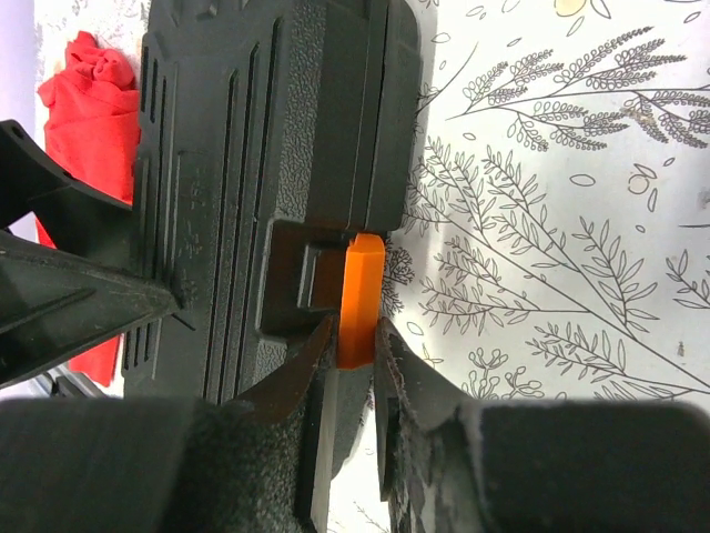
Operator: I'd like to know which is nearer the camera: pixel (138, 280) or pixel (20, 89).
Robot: Pixel (138, 280)
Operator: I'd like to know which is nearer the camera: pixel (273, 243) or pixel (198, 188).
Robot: Pixel (273, 243)
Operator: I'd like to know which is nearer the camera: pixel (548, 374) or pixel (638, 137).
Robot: Pixel (638, 137)
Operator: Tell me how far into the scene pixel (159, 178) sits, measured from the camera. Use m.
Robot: 0.210 meters
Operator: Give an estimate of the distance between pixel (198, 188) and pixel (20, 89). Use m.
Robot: 0.660 meters
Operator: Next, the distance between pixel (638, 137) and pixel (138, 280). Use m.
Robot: 0.200 meters
